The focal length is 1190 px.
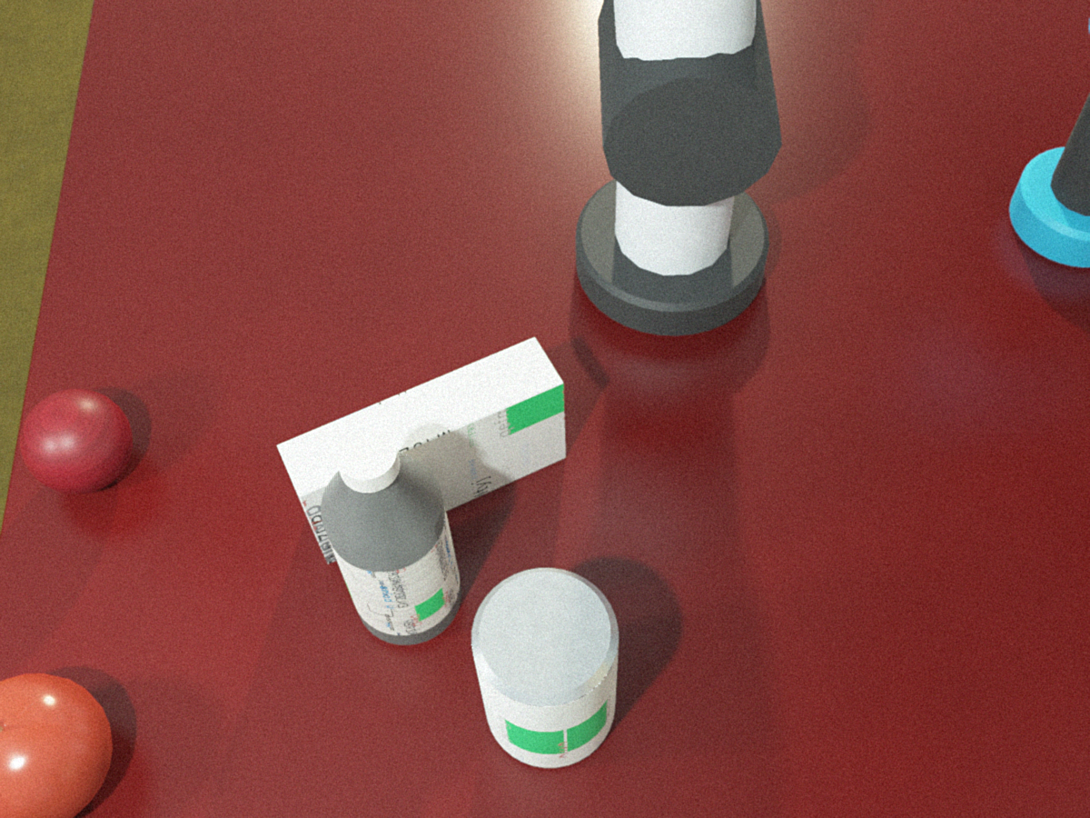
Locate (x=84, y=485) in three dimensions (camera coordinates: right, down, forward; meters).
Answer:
(-0.286, 0.048, 0.742)

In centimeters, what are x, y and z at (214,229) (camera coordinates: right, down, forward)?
(-24.9, -13.5, 89.8)

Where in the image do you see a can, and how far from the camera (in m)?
(547, 665), 0.587 m

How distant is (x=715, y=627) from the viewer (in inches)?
28.04

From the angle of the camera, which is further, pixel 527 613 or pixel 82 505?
pixel 82 505

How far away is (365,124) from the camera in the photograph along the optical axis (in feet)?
3.13

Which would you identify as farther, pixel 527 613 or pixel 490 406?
pixel 490 406

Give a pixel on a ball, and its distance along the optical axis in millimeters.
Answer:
(76, 441), 727 millimeters

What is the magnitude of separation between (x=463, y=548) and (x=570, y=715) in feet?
0.57

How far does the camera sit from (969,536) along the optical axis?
0.74 metres

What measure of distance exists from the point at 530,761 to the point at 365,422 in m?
0.21

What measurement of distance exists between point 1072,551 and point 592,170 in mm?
437

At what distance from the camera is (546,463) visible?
773 mm

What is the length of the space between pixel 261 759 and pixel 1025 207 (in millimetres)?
632

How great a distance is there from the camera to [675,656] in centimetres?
70.3

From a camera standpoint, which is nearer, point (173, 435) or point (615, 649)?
point (615, 649)

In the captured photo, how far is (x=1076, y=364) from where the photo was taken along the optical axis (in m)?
0.81

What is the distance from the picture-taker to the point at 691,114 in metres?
0.67

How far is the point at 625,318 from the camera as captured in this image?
2.706 ft
